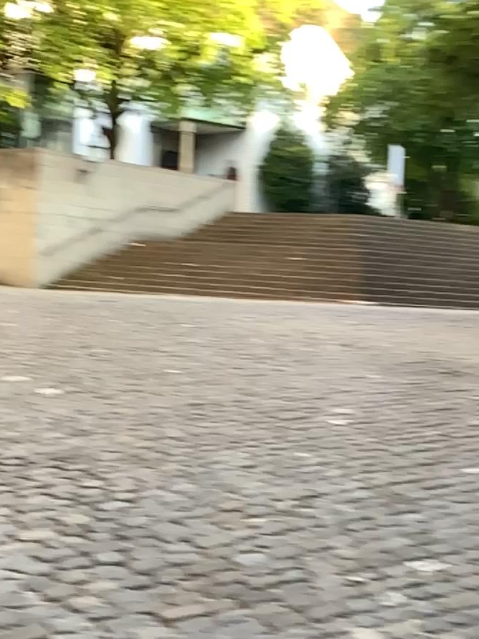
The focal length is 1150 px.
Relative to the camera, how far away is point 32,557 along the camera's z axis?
4298 mm

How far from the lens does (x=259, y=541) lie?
461 cm

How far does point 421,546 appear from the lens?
181 inches

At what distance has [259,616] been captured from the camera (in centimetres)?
380
